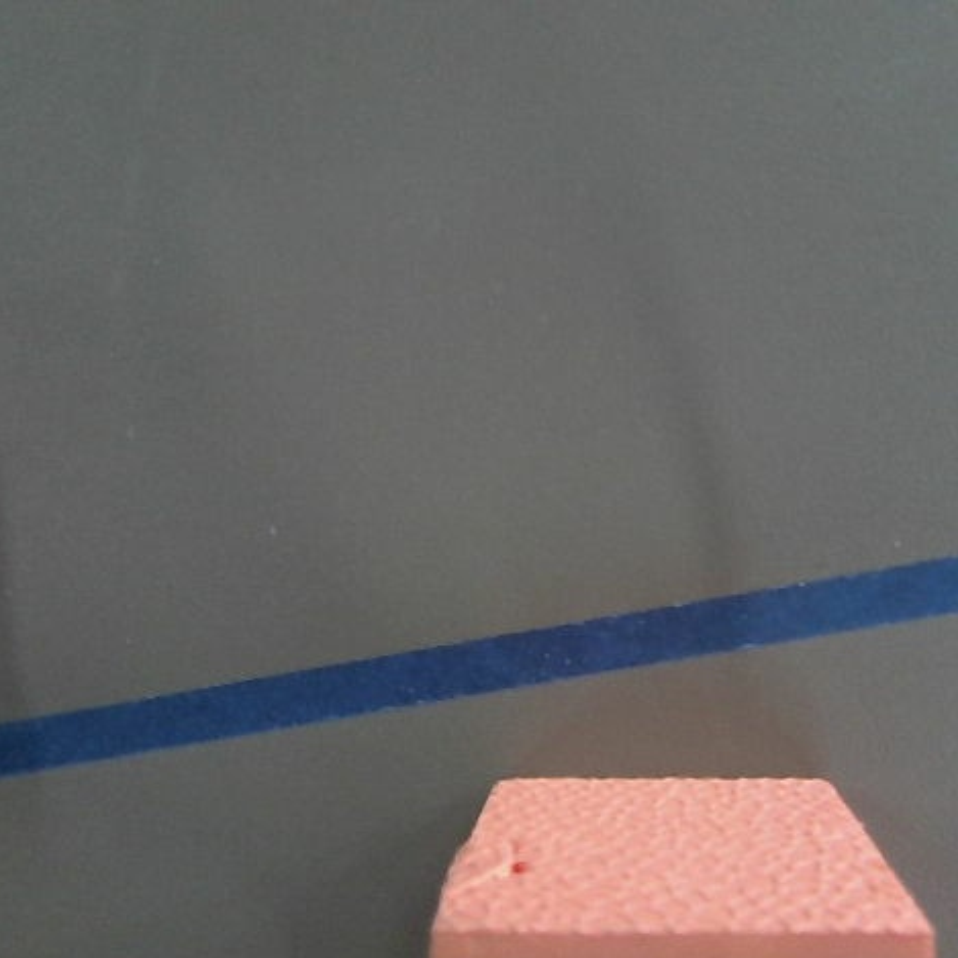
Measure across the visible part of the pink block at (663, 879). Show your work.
True span ≈ 5.9 cm
Edges: (448, 879), (897, 879)
Span in pixels = 897 − 448 = 449 px
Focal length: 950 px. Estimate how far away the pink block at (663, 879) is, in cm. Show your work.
Distance = focal length × true span ÷ span in pixels = 950 × 5.9 ÷ 449 = 12.5 cm
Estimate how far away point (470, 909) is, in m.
0.116
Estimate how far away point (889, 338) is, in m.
0.170
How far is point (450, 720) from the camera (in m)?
0.172
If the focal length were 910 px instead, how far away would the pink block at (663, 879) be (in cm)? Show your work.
Distance = focal length × true span ÷ span in pixels = 910 × 5.9 ÷ 449 = 12.0 cm
